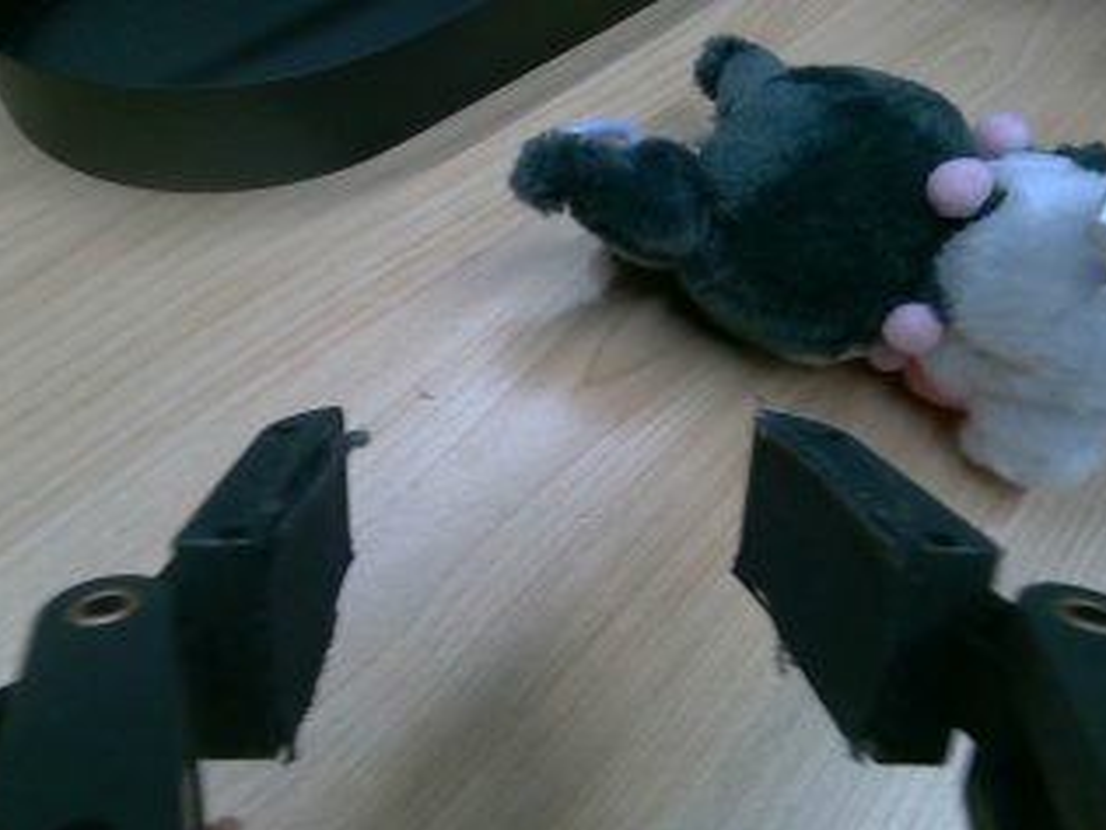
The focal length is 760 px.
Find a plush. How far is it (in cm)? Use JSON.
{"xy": [869, 232], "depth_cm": 14.1}
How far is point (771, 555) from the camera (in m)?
0.091
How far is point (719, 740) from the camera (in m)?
0.129
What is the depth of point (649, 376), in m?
0.172
